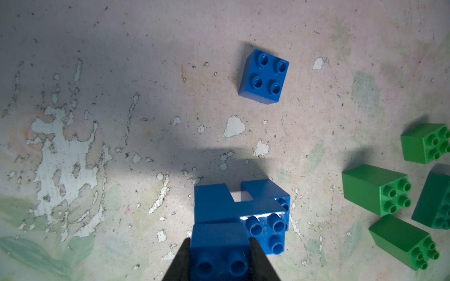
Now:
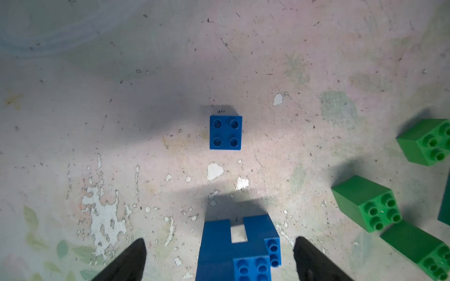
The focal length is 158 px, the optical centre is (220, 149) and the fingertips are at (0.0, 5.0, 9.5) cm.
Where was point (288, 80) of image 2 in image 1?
[331, 47]
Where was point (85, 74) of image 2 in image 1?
out of view
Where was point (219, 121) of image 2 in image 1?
[266, 56]
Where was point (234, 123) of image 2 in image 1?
[281, 66]
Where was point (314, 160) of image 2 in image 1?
[334, 140]
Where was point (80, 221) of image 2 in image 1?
[20, 158]
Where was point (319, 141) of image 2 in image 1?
[343, 121]
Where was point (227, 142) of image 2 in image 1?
[267, 86]
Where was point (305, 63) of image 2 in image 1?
[350, 34]
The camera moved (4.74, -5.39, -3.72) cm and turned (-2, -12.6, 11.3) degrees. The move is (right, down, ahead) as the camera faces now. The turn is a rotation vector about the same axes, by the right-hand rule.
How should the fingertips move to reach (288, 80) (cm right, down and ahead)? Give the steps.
Match in image 1: (331, 47)
Lens distortion: small
Without the rotation = (331, 47) rotated by (2, 12.6, -11.3) degrees = (367, -11)
Disparity in y = -11 - 80 = -91 px
Pixels from centre = -11 - 149 = -160 px
Depth = (focal length * move down - pixels from centre * move ahead) / disparity = (158 * (-5.39) - (-160) * (-3.72)) / (-91) = (-851.62 - 595.2) / (-91) = -1446.82 / (-91) = 15.9 cm
Right of the camera ≈ 6.9 cm
Down from the camera ≈ -6.5 cm
From the fingertips = (right, down, depth) - fingertips = (6.9, -6.5, 15.9) - (0.0, 5.0, 9.5) = (6.9, -11.5, 6.4) cm
Would the fingertips close on that exact spot? no
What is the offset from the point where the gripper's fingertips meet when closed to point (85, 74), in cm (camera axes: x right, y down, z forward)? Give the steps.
Match in image 1: out of view, so can't triangulate
Depth by eye ≈ 16.2 cm
Right of the camera ≈ -13.8 cm
Down from the camera ≈ -7.4 cm
From the fingertips = (right, down, depth) - fingertips = (-13.8, -7.4, 16.2) - (0.0, 5.0, 9.5) = (-13.8, -12.4, 6.7) cm
Would the fingertips close on that exact spot? no
